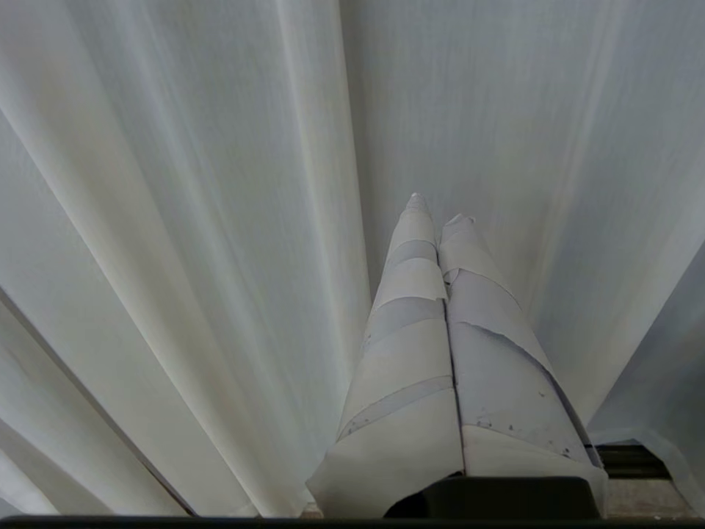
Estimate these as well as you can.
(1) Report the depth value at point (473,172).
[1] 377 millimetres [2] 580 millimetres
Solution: 1
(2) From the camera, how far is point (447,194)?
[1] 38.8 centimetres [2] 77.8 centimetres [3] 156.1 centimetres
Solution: 1
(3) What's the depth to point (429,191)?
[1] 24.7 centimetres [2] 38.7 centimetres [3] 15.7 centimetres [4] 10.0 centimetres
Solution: 2
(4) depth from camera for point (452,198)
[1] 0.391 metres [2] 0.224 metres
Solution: 1
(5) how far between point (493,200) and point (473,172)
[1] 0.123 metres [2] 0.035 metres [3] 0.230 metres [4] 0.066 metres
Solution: 2
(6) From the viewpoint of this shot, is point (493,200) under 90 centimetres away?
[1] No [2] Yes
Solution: 2
